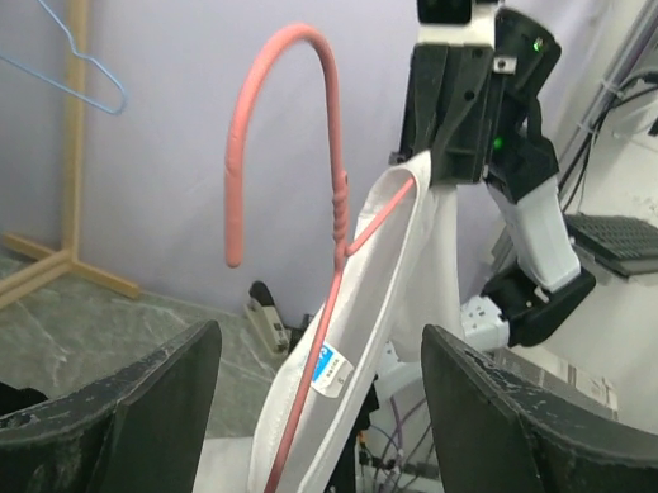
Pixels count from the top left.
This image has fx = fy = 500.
Okay, how far behind the spot at (x=397, y=254) does the spot at (x=407, y=318) sit?
(A) 73 mm
(B) 140 mm
-> B
What is the depth value of the spot at (x=25, y=309)?
(A) 432 mm
(B) 745 mm
(C) 250 mm
(D) 145 mm
-> B
How far is the spot at (x=630, y=13) from me, looking through this camera?
(A) 353 mm
(B) 1479 mm
(C) 172 mm
(D) 722 mm
-> D
